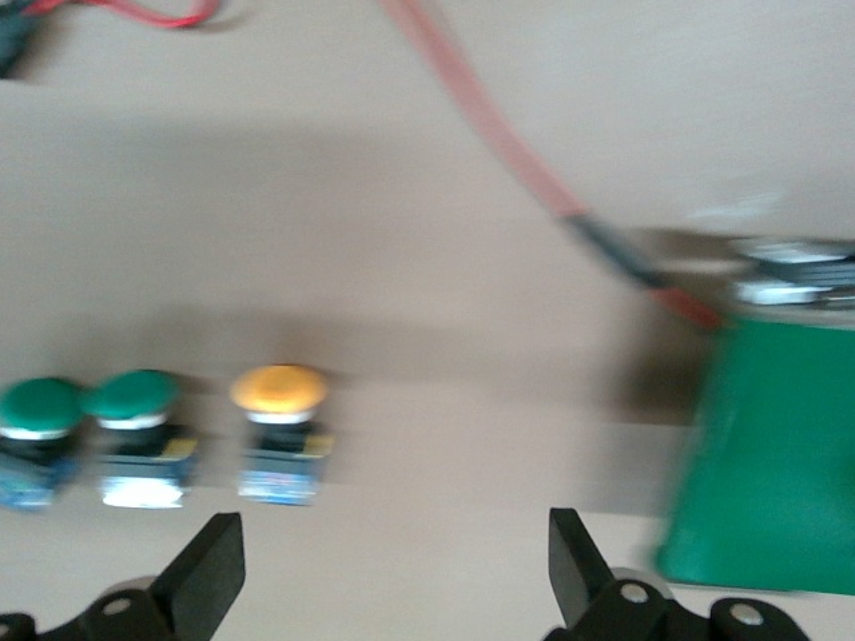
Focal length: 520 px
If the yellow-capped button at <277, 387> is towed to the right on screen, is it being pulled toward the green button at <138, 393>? no
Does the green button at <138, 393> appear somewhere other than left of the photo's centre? no
